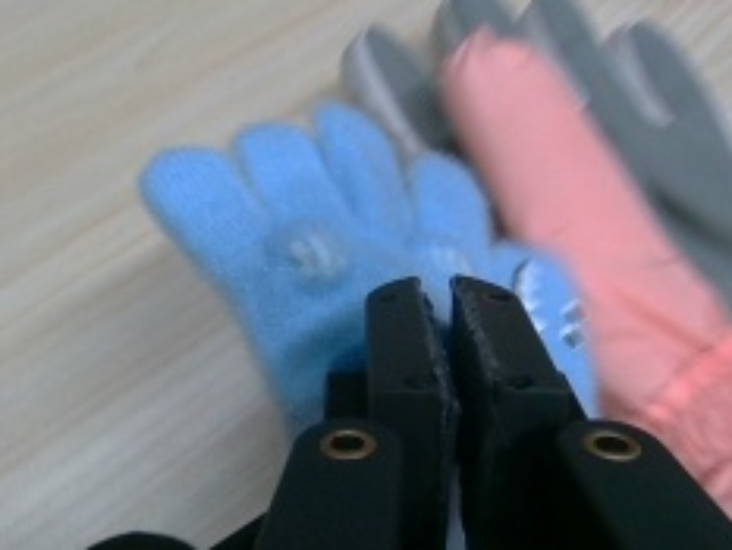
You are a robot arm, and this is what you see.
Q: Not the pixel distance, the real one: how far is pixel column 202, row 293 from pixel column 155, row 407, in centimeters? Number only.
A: 3.6
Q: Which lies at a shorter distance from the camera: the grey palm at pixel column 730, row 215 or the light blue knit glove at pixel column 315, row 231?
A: light blue knit glove
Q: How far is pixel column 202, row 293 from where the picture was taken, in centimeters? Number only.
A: 20.3
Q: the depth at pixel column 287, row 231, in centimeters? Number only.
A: 14.0
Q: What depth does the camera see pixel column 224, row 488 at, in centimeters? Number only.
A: 17.5
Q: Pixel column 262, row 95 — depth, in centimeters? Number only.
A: 24.2
